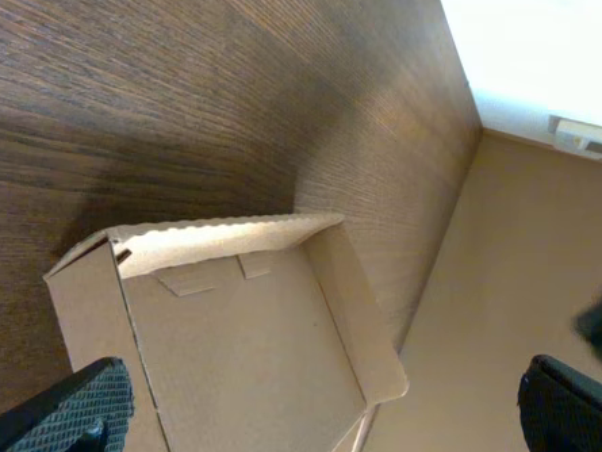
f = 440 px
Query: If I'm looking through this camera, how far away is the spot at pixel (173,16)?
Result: The depth of the spot at pixel (173,16) is 7.3 inches.
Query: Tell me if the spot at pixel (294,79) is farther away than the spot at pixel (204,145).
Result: Yes
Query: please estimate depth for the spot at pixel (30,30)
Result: Along the camera's viewing axis, the spot at pixel (30,30) is 5.7 inches out.
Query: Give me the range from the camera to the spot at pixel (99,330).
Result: From where the picture was taken, the spot at pixel (99,330) is about 6.1 inches away.
